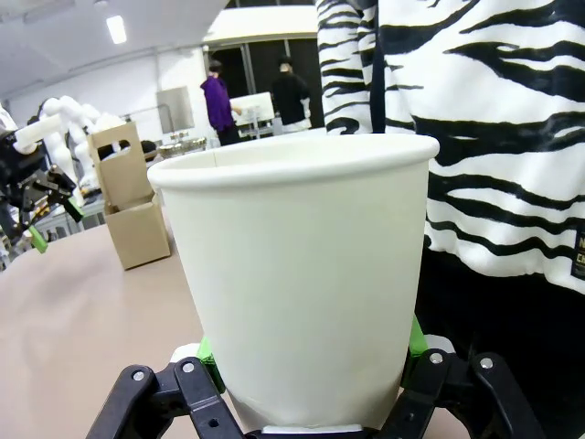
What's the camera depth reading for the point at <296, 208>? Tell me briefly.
It's about 0.2 ft away.
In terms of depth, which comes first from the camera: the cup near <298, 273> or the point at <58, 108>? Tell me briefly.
The cup near <298, 273>, it seems.
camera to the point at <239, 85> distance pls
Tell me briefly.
I'd estimate 19.6 ft.
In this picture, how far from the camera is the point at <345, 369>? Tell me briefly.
It's about 0.3 ft away.
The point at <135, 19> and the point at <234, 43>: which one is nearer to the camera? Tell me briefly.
I'd say the point at <135, 19>.
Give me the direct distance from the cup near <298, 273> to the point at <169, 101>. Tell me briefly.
Straight line: 21.3 ft.
